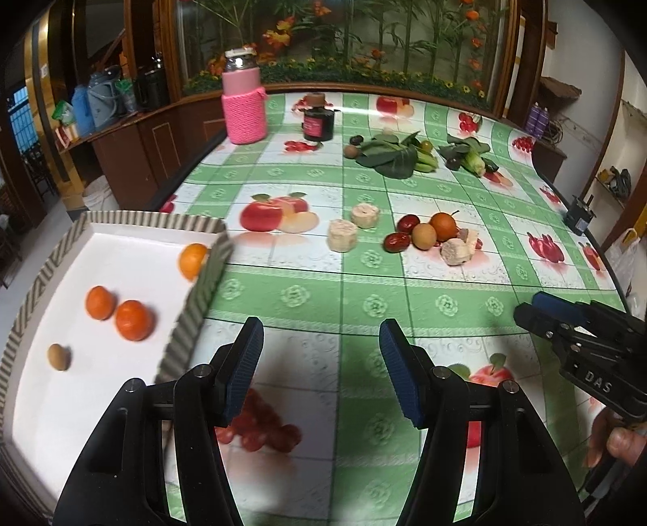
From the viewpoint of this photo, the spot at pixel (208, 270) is 18.0 cm away.
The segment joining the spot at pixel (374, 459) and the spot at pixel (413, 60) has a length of 149.0 cm.
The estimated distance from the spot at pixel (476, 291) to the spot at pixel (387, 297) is 9.6 cm.
